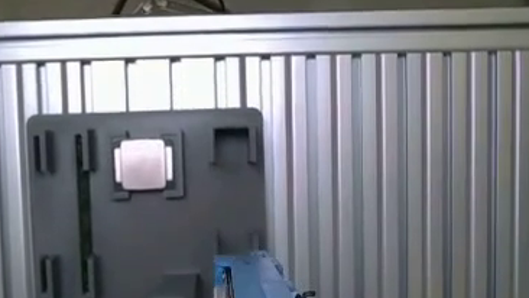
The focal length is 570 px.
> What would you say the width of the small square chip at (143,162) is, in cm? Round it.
around 5 cm
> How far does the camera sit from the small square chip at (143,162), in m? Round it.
around 0.48 m
